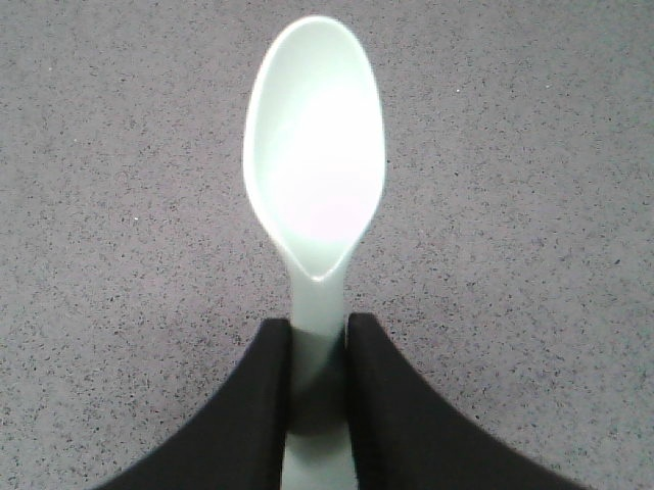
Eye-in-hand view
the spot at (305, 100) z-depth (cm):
11.8
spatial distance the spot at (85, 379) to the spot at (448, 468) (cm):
39.2
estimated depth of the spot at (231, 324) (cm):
41.0
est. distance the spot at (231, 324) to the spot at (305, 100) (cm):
31.9
